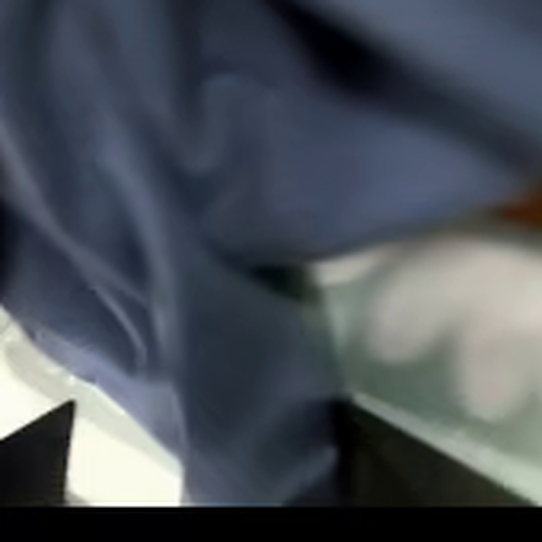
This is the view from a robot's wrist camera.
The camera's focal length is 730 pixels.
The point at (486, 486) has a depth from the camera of 14.6 cm.
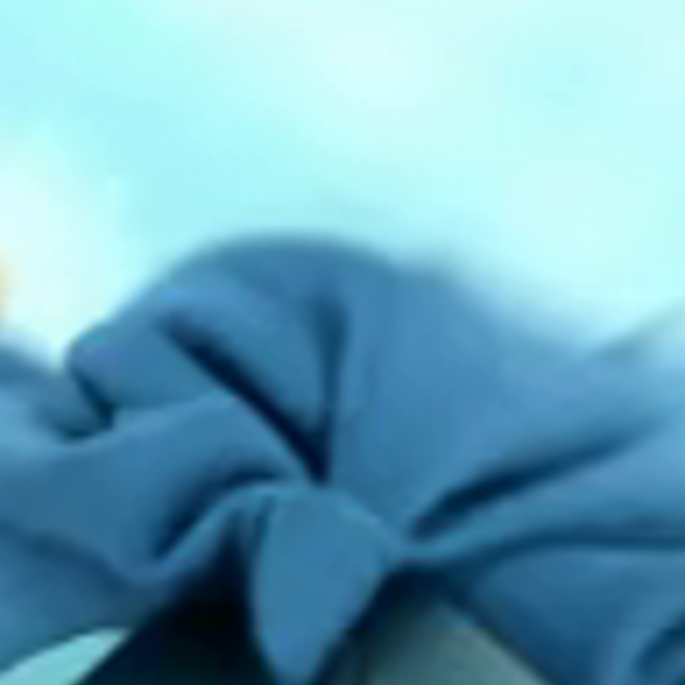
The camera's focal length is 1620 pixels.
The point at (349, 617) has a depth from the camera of 17.5 cm.
